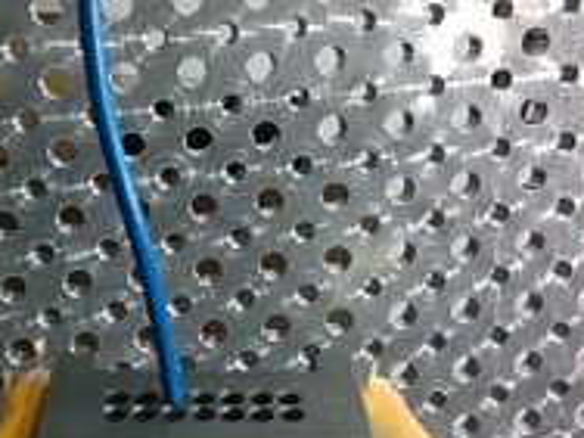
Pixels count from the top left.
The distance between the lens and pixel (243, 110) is 0.28 meters.
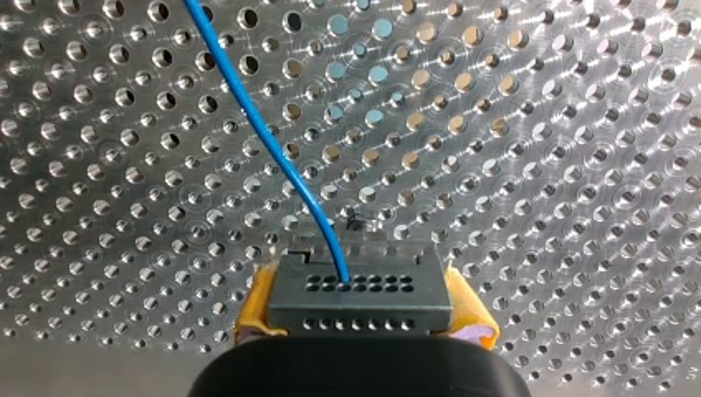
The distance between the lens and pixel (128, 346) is 0.31 meters.
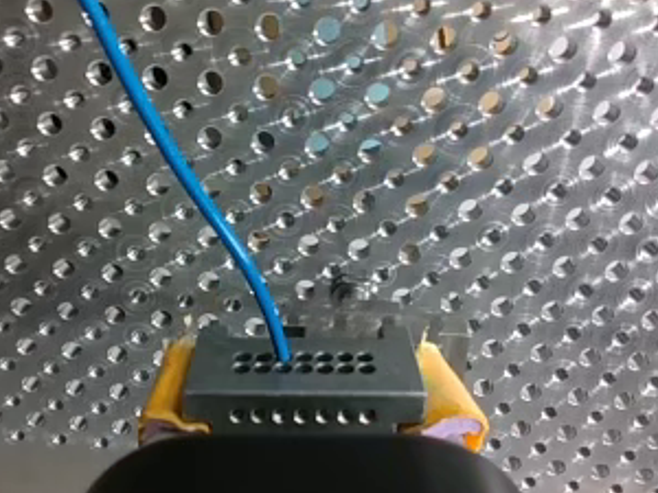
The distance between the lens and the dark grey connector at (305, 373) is 0.12 meters.
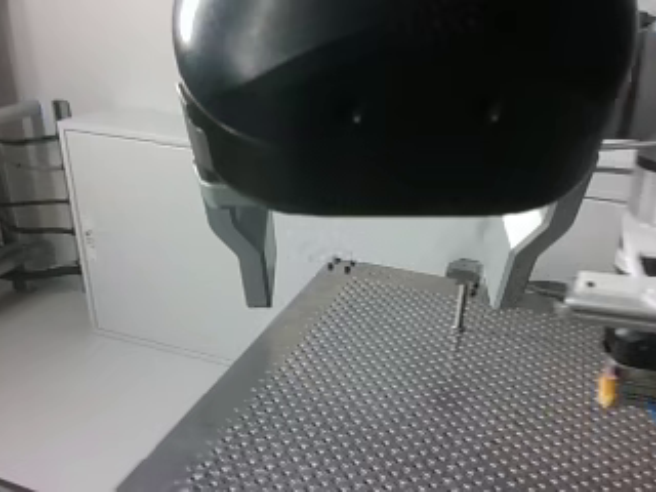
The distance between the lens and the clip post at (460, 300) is 0.86 meters.
